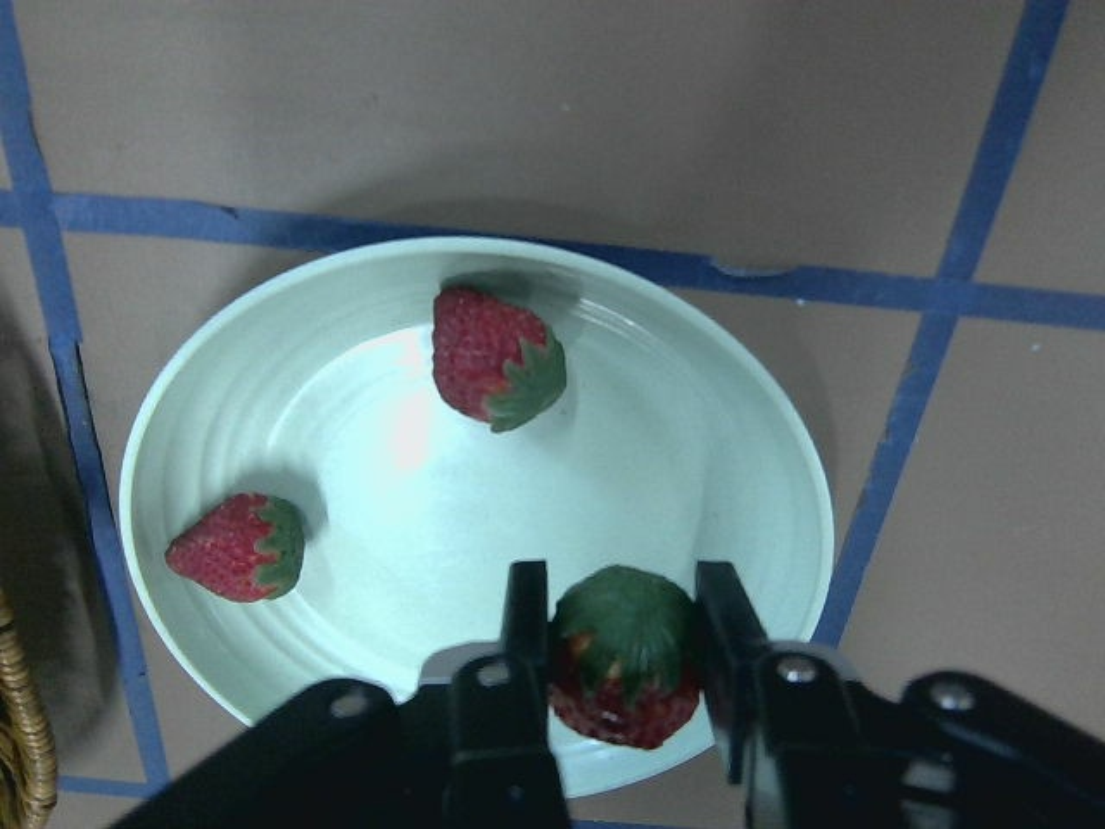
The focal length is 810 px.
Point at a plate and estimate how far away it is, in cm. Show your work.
Pixel: (674, 458)
Edge pixels: (122, 513), (792, 410)
Span in pixels = sqrt((792 - 122)^2 + (513 - 410)^2) = 678 px
True span ≈ 17.8 cm
Distance = focal length * true span / span in pixels = 810 * 17.8 / 678 = 21.3 cm
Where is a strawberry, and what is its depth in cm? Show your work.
Pixel: (501, 375)
Edge pixels: (434, 326), (556, 397)
Span in pixels = sqrt((556 - 434)^2 + (397 - 326)^2) = 141 px
True span ≈ 3.4 cm
Distance = focal length * true span / span in pixels = 810 * 3.4 / 141 = 19.5 cm
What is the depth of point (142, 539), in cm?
22.4
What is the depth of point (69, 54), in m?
0.188
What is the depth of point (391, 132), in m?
0.194
